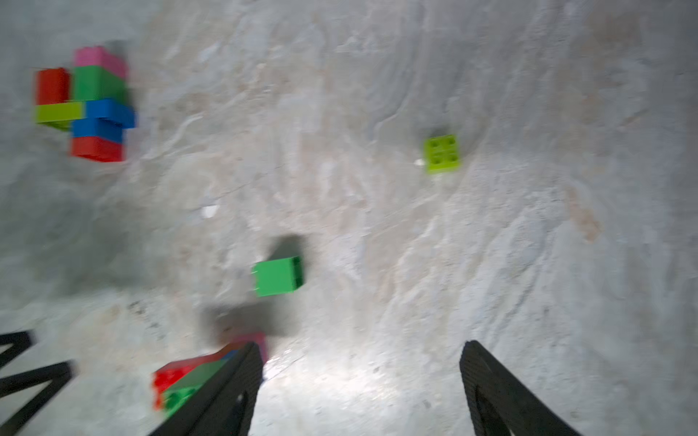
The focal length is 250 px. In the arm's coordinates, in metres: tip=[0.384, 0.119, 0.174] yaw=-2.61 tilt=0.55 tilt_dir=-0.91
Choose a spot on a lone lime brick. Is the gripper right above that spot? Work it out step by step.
Lone lime brick: at (441, 153)
Going straight down, the gripper lands at: (369, 279)
Gap right in the image ≈ 0.074 m
Gap up in the image ≈ 0.122 m
Image right, in the arm's axes = (cos(yaw), sin(yaw)) = (cos(-2.61), sin(-2.61)) = (-0.862, -0.507)
Image up, in the arm's axes = (-sin(yaw), cos(yaw)) = (0.507, -0.862)
Move = gap right × image right + gap up × image up = 0.074 × (-0.862, -0.507) + 0.122 × (0.507, -0.862) = (-0.002, -0.143) m
New position = tip + move = (0.384, 0.119) + (-0.002, -0.143) = (0.382, -0.024) m
Length of the move = √((-0.002)² + (-0.143)²) = 0.143 m
Lined up (within 0.02 m)? 0.143 ≥ 0.02, so no
